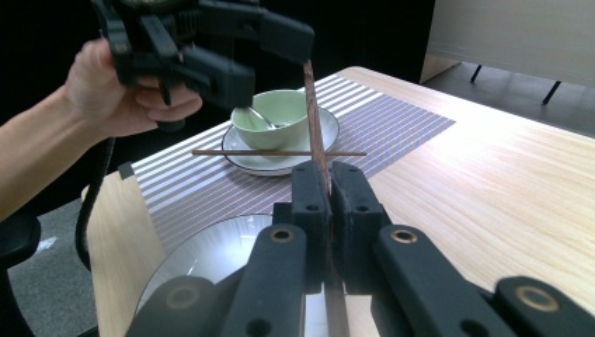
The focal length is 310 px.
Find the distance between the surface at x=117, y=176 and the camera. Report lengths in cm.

roughly 50 cm

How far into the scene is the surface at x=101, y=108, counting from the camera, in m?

roughly 0.24 m

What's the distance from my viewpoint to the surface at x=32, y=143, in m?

roughly 0.26 m

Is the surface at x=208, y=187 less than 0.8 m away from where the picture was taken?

yes

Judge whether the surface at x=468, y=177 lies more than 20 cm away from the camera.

yes

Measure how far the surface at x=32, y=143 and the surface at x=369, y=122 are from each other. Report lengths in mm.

roughly 431 mm

